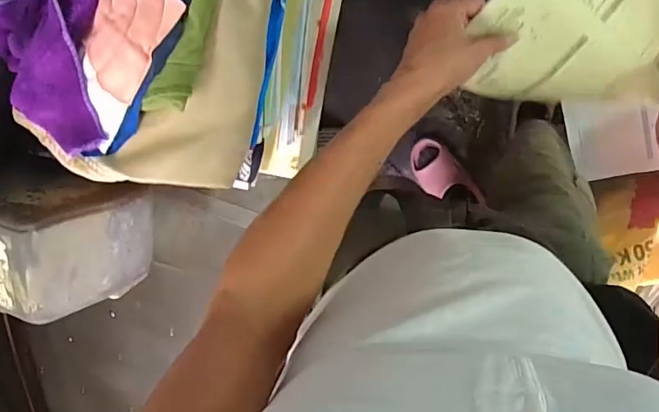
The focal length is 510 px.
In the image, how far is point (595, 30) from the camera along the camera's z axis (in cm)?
43.1

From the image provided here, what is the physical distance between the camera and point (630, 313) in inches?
15.92

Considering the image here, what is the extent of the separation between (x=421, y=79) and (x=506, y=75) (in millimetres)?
127

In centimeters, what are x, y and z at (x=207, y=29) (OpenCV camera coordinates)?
(-8.8, -11.7, 31.9)

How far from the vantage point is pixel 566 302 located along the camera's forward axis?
36.1 cm

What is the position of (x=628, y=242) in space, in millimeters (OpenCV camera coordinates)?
(464, 53, 687)

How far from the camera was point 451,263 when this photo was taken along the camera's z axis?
1.266ft

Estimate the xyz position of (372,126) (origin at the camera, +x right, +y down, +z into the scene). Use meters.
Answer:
(0.033, -0.063, 0.400)

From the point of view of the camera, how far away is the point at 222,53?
0.332 meters

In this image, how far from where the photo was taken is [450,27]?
1.348ft

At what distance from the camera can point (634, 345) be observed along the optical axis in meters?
0.399

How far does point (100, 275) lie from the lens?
0.440 m

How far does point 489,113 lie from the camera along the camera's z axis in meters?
1.287
